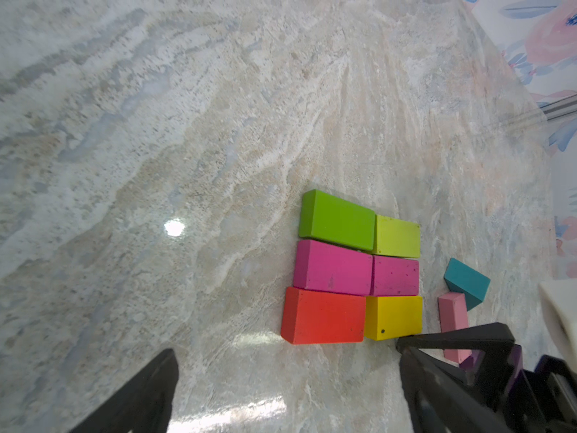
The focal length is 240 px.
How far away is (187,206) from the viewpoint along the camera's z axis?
12.9cm

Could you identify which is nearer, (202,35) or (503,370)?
(202,35)

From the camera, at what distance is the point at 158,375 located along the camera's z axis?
0.264 feet

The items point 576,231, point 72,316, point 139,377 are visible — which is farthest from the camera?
point 576,231

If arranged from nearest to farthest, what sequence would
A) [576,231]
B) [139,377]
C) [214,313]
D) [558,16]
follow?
[139,377]
[214,313]
[558,16]
[576,231]

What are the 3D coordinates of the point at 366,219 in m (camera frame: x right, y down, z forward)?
(0.059, 0.002, 0.183)

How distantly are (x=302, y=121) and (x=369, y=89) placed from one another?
8.9 centimetres

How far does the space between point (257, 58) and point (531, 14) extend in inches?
21.09

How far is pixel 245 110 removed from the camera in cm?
15.2

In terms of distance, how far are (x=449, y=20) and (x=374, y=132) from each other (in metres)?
0.247

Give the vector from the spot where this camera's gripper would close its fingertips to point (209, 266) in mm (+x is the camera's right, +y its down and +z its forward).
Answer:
(-44, -26, 38)

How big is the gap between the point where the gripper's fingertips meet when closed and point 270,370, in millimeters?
64

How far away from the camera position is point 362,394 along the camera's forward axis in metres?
0.184

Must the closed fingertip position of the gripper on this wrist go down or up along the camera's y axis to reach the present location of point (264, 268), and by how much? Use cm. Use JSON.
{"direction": "up", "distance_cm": 2.1}

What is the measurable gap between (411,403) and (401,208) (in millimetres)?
174

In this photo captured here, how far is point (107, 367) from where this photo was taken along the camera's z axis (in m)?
0.106

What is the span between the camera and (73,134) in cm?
10.7

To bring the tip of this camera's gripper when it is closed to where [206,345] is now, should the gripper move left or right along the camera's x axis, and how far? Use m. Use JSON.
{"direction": "left", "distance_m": 0.044}

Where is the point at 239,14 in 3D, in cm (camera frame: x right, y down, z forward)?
(-3.1, -12.0, 15.6)

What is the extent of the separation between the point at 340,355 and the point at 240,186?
0.134 m

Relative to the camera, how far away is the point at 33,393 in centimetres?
9.3

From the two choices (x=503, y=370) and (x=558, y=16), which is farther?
(x=558, y=16)

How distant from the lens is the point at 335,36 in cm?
20.3

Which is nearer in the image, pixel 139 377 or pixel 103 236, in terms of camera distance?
pixel 139 377

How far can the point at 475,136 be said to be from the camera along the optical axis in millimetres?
341

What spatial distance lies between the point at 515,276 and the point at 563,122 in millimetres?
481

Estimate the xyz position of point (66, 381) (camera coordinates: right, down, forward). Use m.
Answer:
(-0.090, 0.063, 0.098)
